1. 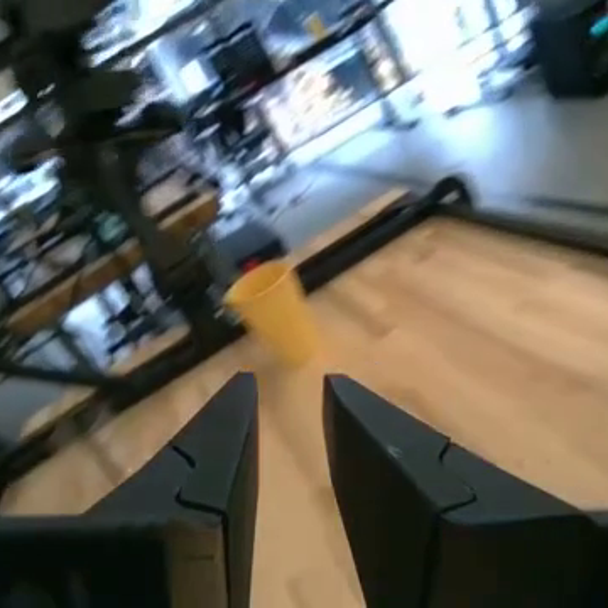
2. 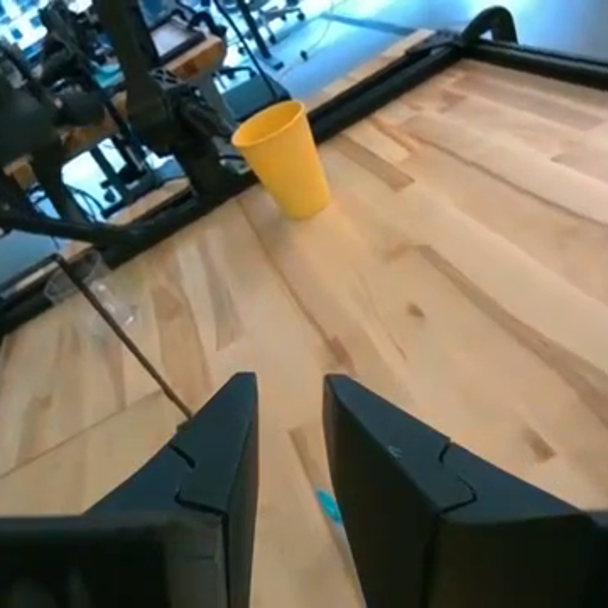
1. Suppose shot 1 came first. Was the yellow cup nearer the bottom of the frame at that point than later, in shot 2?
yes
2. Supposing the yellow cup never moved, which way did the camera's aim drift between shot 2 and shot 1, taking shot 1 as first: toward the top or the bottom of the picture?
the bottom
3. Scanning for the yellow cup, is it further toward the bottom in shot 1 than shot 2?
yes
